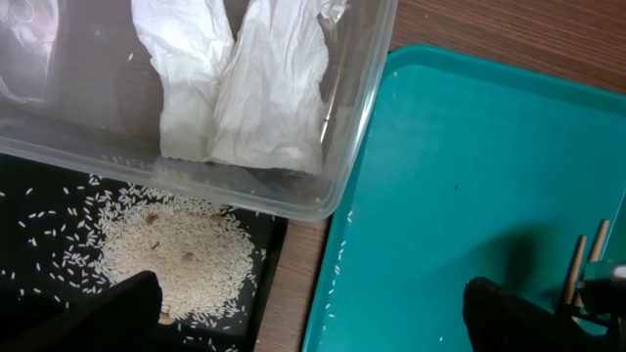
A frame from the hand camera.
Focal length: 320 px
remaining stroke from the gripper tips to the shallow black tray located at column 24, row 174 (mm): 179
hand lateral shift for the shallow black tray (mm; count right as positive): -255
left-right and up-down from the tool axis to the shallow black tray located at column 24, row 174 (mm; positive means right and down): (-255, 48)
